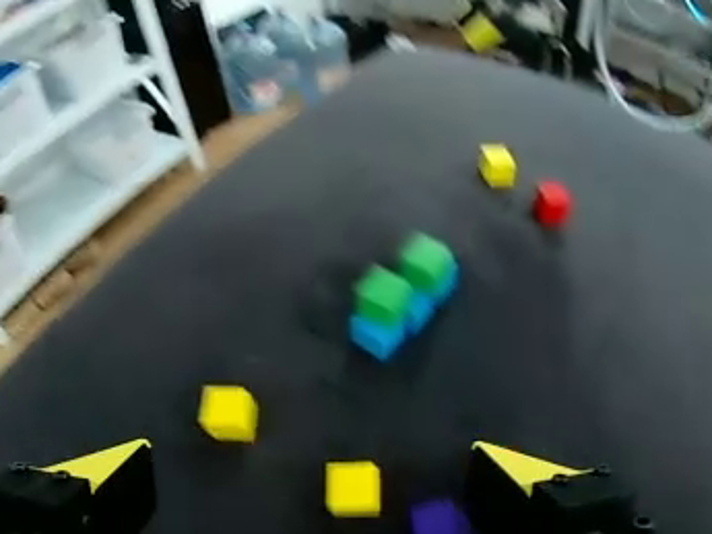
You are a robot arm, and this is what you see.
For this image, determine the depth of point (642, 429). 0.285 m
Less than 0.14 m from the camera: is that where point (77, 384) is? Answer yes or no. no
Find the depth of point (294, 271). 0.416 m
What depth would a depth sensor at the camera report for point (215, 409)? 0.293 m
